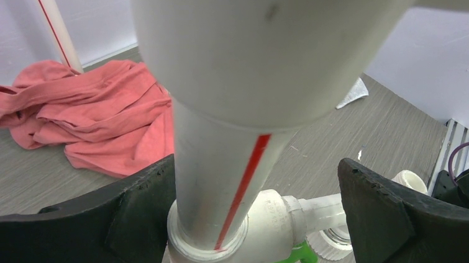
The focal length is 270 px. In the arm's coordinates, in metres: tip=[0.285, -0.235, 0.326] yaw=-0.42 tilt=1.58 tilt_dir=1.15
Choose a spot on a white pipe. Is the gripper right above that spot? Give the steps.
White pipe: at (66, 57)
Where the gripper would land: below the picture
Error right in the picture ≈ -0.284 m
Error up in the picture ≈ 0.286 m
Picture right, in the arm's axes = (cos(yaw), sin(yaw)) = (cos(-0.42), sin(-0.42)) = (0.913, -0.408)
Picture up, in the arm's axes = (-sin(yaw), cos(yaw)) = (0.408, 0.913)
Move = error right * picture right + error up * picture up = -0.284 * (0.913, -0.408) + 0.286 * (0.408, 0.913) = (-0.143, 0.377) m
Target = tip + move = (0.285, -0.235) + (-0.143, 0.377) = (0.142, 0.142) m
Distance to move = sqrt((-0.143)^2 + 0.377^2) = 0.403 m
Lined up (within 0.02 m)? 0.403 >= 0.02, so no
